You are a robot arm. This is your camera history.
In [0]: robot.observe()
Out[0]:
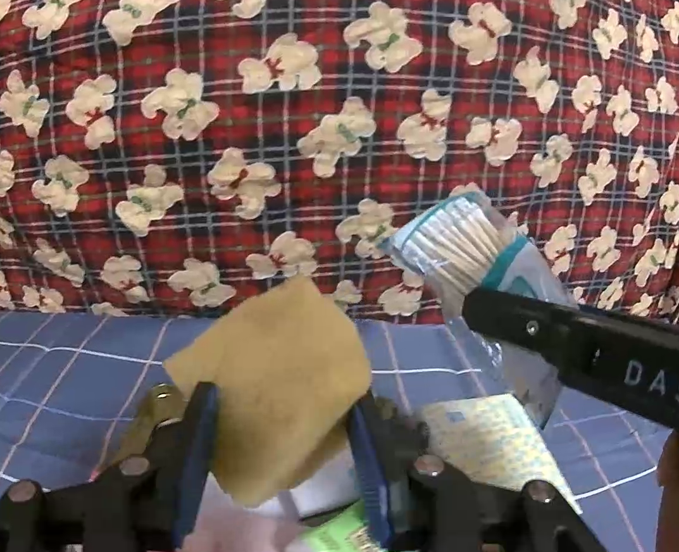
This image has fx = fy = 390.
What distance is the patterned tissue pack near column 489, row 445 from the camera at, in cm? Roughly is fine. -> About 24 centimetres
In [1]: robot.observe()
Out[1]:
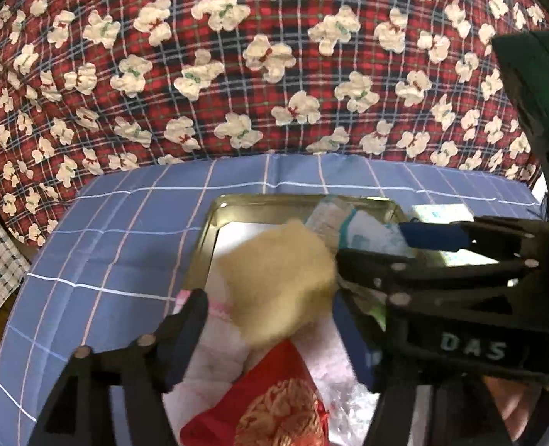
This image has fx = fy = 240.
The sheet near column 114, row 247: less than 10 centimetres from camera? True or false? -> False
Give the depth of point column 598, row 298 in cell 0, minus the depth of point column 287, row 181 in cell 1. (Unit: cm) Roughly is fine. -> 19 centimetres
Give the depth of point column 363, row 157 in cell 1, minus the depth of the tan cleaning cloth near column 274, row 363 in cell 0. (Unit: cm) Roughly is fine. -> 28 centimetres
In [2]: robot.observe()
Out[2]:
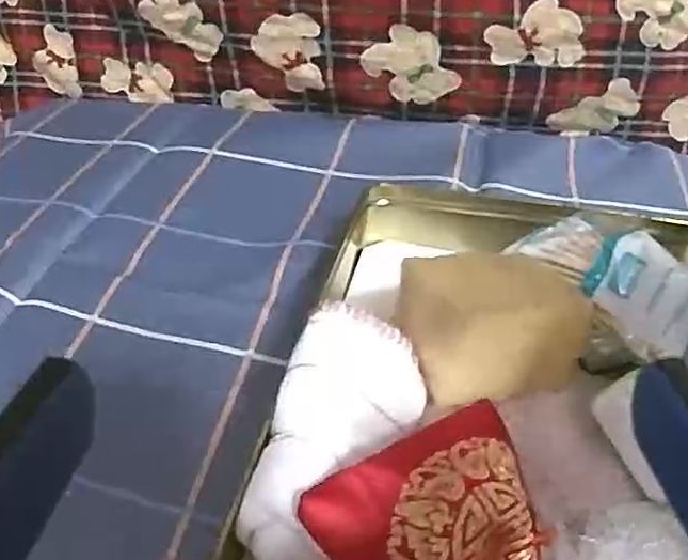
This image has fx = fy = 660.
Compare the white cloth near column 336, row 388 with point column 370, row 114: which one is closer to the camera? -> The white cloth near column 336, row 388
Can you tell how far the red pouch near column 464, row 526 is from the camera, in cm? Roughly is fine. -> About 17 centimetres
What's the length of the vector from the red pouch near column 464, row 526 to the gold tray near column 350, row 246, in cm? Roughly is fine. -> About 18 centimetres
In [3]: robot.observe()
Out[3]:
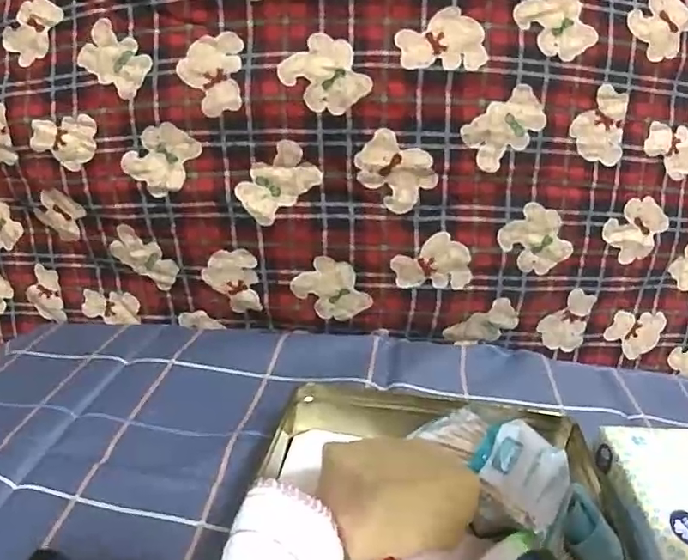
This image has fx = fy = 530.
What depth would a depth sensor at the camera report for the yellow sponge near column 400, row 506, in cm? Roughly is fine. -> About 21 centimetres
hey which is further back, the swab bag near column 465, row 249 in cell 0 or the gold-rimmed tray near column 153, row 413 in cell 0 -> The gold-rimmed tray
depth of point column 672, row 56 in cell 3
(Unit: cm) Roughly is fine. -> About 39 centimetres
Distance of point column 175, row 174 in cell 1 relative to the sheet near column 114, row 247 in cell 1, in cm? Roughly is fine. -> About 17 centimetres
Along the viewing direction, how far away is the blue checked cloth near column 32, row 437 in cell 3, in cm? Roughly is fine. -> About 34 centimetres
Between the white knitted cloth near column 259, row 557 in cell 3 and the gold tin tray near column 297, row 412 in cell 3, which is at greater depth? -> The gold tin tray
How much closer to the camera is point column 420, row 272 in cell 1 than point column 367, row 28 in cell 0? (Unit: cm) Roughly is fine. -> 24 centimetres
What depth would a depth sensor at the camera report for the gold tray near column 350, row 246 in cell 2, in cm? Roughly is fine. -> About 33 centimetres
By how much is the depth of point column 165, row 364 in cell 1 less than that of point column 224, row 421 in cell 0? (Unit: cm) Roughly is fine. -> 4 centimetres
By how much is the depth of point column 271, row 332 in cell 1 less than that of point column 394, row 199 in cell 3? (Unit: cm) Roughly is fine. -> 33 centimetres
